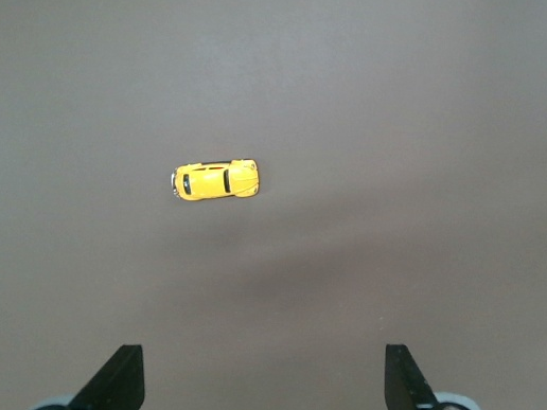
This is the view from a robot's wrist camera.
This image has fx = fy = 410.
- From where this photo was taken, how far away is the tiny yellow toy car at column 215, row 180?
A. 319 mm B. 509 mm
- B.
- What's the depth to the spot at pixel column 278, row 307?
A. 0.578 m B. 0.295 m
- A.
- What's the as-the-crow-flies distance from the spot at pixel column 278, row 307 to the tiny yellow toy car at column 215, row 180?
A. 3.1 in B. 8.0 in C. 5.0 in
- B.
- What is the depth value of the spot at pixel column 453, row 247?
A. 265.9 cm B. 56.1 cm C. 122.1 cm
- B.
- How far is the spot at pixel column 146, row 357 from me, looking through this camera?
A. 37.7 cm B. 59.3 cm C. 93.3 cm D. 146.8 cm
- B.
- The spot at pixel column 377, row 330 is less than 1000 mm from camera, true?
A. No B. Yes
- B.
